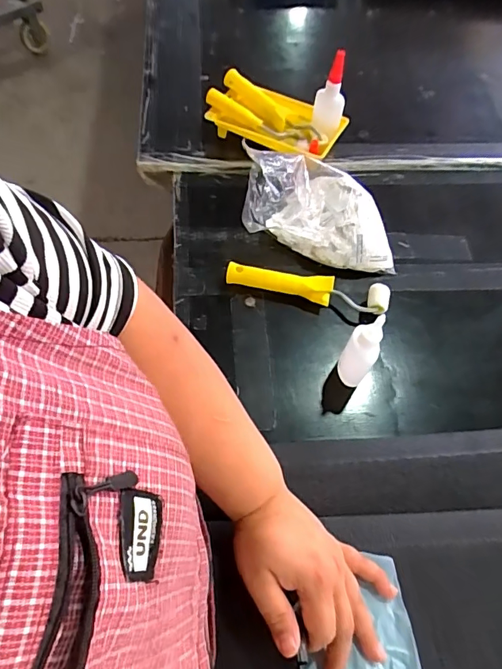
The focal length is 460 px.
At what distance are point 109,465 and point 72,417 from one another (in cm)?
2.7

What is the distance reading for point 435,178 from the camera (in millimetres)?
728

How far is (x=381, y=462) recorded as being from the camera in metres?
0.47

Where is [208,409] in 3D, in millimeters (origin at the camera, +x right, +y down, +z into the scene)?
(-34, 59, 362)

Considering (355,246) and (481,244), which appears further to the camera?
(481,244)

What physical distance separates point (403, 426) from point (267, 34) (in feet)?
2.76

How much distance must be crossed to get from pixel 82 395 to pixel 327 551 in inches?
10.73

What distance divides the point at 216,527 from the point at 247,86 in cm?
64.2

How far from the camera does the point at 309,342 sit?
1.837 feet

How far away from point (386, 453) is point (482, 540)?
116mm

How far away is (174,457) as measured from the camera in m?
0.25

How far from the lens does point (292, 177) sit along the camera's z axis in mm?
526

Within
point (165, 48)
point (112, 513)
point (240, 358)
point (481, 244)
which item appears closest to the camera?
point (112, 513)

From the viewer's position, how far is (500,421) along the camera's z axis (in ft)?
1.72

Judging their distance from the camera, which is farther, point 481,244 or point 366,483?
point 481,244

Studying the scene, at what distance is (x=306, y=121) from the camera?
2.314ft

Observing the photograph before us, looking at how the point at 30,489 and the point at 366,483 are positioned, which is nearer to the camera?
the point at 30,489

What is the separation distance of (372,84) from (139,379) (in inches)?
32.02

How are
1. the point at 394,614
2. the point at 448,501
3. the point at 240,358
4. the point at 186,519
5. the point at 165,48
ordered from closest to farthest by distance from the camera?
the point at 186,519, the point at 394,614, the point at 448,501, the point at 240,358, the point at 165,48

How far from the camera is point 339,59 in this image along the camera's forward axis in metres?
0.64

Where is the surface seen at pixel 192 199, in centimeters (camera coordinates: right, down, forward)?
(-8.7, -20.0, 68.2)

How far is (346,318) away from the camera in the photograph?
0.58 metres

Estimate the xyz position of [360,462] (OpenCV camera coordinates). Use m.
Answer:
(0.113, 0.132, 0.476)
